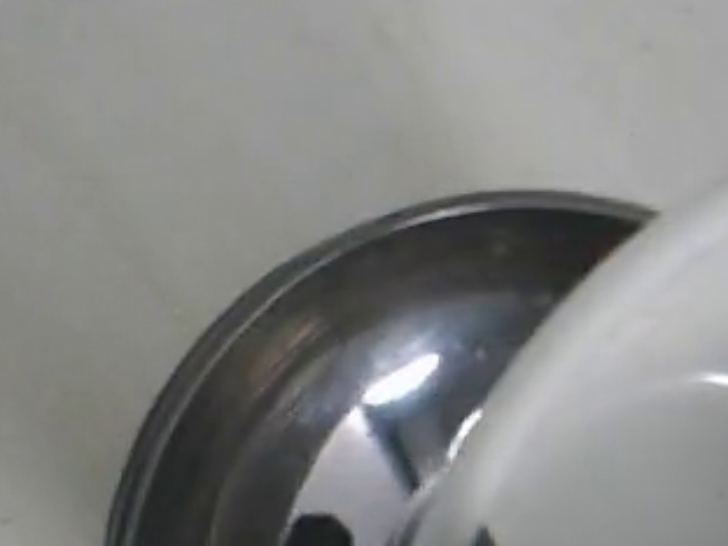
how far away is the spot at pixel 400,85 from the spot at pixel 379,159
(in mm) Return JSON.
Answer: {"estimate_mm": 19}
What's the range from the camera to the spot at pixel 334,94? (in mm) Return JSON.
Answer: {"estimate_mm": 268}
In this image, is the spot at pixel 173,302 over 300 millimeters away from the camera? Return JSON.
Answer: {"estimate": false}
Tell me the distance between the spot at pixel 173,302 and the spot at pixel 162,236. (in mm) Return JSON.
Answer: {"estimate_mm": 15}
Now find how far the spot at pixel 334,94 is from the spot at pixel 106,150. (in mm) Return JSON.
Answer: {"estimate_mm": 54}
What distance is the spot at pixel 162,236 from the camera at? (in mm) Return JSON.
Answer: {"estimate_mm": 253}
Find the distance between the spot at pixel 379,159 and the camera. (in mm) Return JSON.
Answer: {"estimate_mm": 267}
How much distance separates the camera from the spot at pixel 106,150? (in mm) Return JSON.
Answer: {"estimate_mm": 254}
